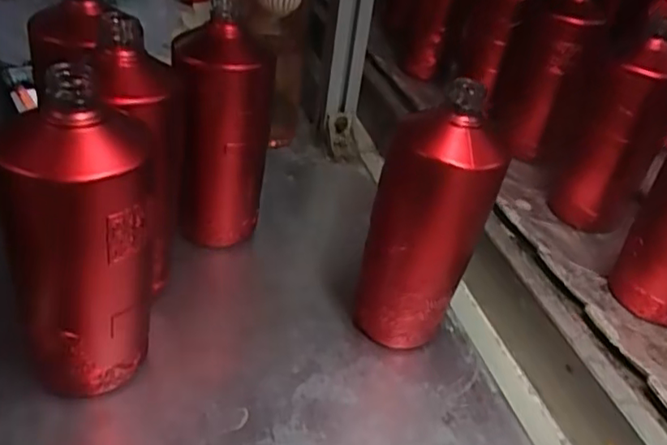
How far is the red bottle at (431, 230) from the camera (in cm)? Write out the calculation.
Edges: (475, 80), (376, 343)
Real span ≈ 20.9 cm
Span in the image = √((475 − 376)² + (343 − 80)²) = 281 px
Focal length ≈ 590 px
Distance = focal length × real span ÷ span in the image = 590 × 20.9 ÷ 281 = 43.9 cm
